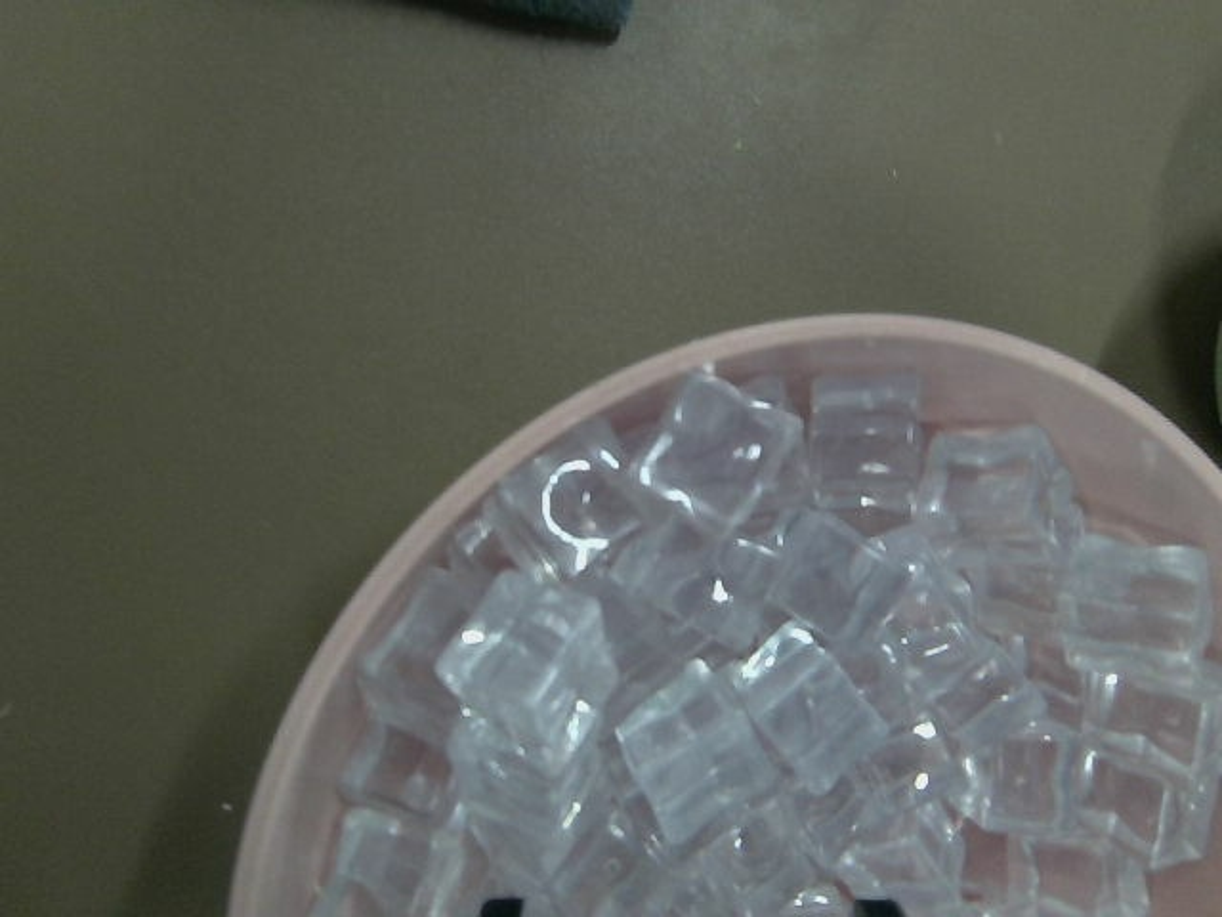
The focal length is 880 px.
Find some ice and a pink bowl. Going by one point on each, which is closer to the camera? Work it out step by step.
Ice: pixel (718, 449), depth ≈ 19.5 cm
Pink bowl: pixel (1148, 482), depth ≈ 22.9 cm
Comparison: 19.5 < 22.9
Closer to the camera: ice
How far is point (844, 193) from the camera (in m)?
0.243
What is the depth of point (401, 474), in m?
0.221
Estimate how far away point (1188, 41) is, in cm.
26.6
